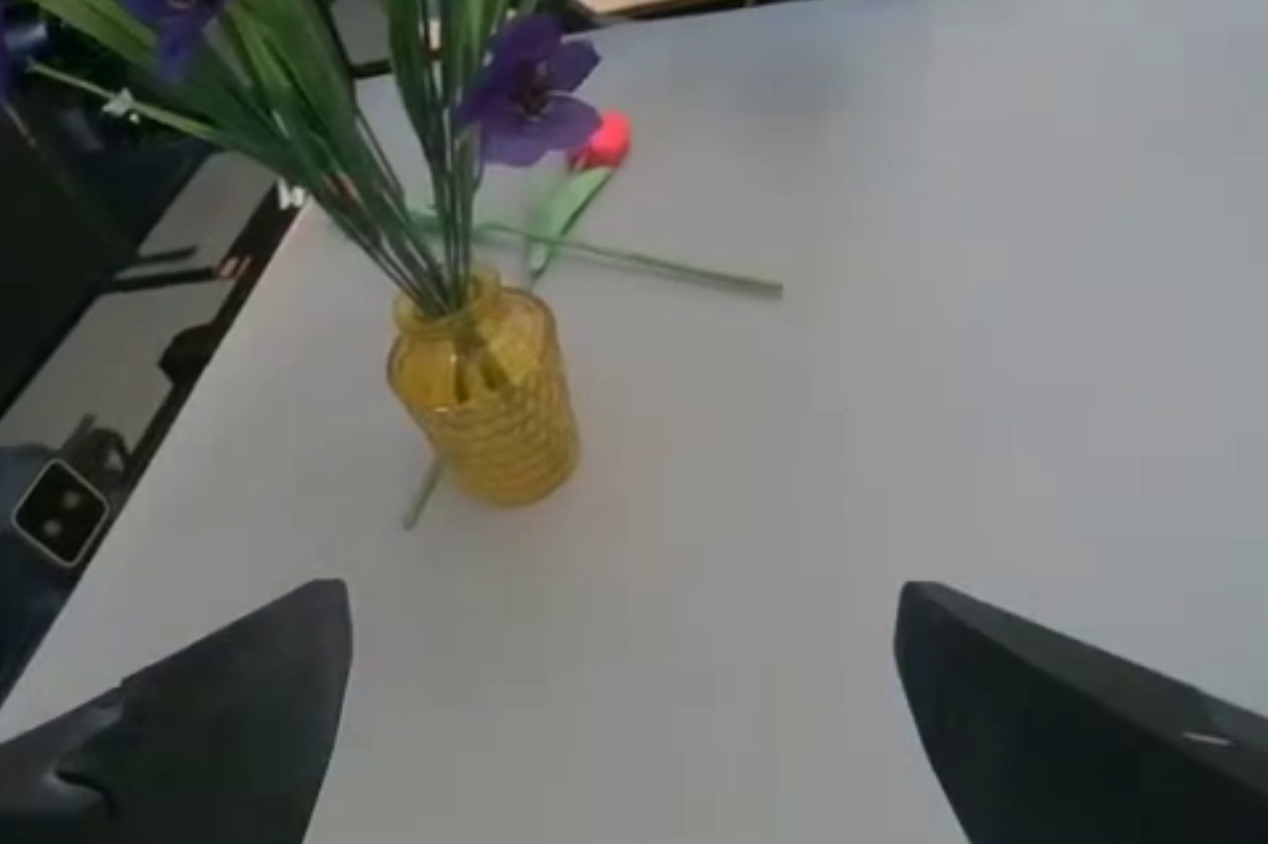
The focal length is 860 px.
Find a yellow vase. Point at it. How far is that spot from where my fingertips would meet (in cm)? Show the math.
Where the fingertips would meet: pixel (633, 616), depth ≈ 10.9 cm
Yellow vase: pixel (478, 359), depth ≈ 33.8 cm
Ahead = object depth - fingertip depth = 33.8 - 10.9 = 22.9 cm
Right of the fingertips ≈ -3.9 cm
Down from the fingertips ≈ -6.2 cm
Distance = sqrt(ahead^2 + right^2 + down^2) = sqrt(22.9^2 + (-3.9)^2 + (-6.2)^2) = 24.0 cm
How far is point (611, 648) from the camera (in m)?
0.329
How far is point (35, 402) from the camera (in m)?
2.185
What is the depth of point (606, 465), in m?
0.390
